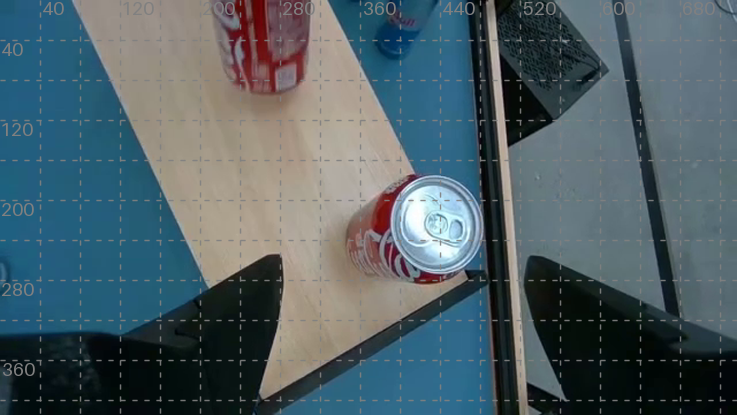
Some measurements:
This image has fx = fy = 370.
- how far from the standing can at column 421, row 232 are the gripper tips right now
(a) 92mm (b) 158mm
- a
